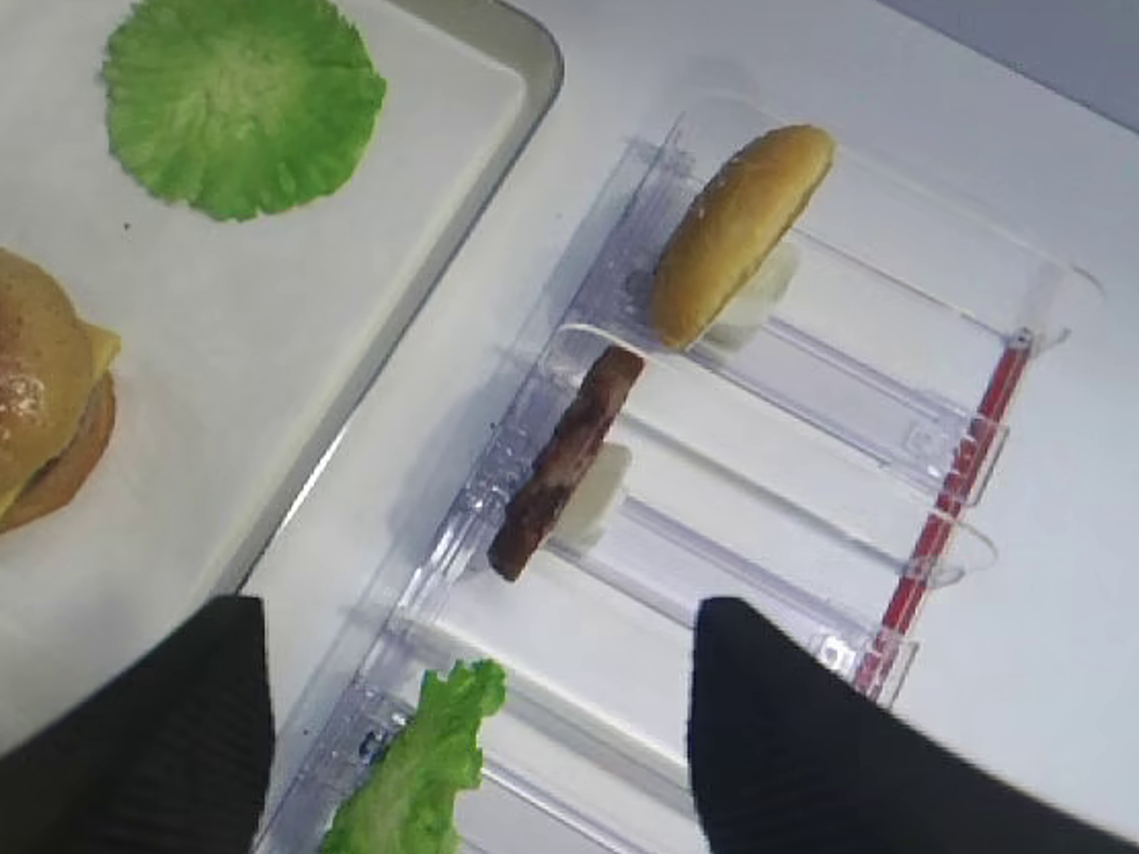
To get the seeded bun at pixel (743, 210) more centred, should the arm rotate the camera a bit left? no
If the seeded bun were pushed a little toward the right edge of the frame, would it get farther from the centre? yes
